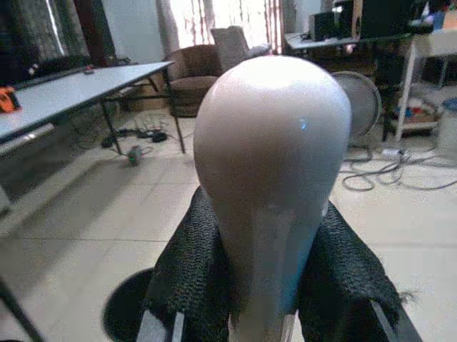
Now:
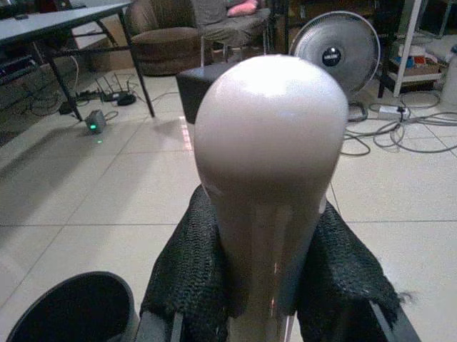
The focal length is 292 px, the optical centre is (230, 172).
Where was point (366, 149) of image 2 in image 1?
[370, 185]
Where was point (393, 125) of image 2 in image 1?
[394, 165]
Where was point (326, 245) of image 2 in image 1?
on the gripper
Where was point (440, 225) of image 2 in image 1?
[432, 249]
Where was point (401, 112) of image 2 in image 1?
[402, 154]
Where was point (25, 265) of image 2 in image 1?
[84, 271]
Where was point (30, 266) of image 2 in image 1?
[88, 271]
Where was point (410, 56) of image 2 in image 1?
[408, 107]
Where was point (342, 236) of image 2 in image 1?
on the gripper
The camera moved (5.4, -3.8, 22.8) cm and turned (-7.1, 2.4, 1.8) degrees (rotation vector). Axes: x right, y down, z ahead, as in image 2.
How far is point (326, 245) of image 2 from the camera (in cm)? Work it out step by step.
In image 1: it moves with the camera, so can't triangulate
Depth by eye ≈ 6.3 cm
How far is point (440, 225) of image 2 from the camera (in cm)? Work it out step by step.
In image 1: (432, 249)
Lens distortion: small
With the camera's turn undone = (432, 249) rotated by (7.1, -2.4, -1.8) degrees = (412, 204)
Shift in x = 412 − 440 = -28 px
Pixels from centre = 412 − 230 = 182 px
Depth = (focal length × move right − pixels from centre × move ahead) ÷ shift = (292 × 5.4 − 182 × 22.8) ÷ (-28) = (1576.8 − 4149.6) ÷ (-28) = -2572.8 ÷ (-28) = 91.9 cm
